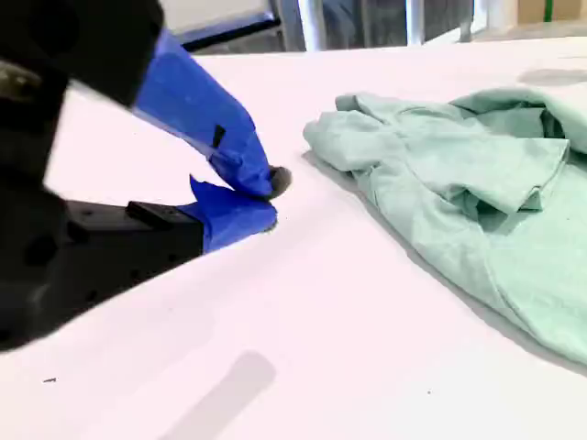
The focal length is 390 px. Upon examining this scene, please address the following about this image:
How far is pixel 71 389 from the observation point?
155 mm

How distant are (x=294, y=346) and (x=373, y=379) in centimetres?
3.4

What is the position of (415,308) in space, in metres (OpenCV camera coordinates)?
(0.042, 0.043, 0.162)

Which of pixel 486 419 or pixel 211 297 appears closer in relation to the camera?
pixel 486 419

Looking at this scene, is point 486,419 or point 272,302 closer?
point 486,419

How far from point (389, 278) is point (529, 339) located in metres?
0.060

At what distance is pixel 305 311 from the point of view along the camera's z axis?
6.75 inches

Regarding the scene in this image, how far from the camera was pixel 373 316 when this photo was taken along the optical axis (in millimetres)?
162

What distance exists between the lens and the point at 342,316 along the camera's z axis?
0.542 ft

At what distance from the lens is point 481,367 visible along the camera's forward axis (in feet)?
0.438

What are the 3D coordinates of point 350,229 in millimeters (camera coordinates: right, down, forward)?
(21, 11, 225)

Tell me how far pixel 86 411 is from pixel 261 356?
6.3cm

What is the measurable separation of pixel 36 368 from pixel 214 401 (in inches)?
3.37

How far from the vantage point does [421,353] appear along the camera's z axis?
14.2cm

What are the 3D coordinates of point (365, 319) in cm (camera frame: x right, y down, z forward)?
(2.1, 4.8, 16.1)

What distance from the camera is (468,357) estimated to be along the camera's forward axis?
0.138 metres

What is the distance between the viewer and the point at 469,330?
5.83 inches

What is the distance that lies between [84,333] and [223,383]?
8.2cm

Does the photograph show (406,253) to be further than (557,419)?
Yes

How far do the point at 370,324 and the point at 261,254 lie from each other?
0.269 feet

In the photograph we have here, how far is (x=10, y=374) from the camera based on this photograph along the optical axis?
0.168 meters
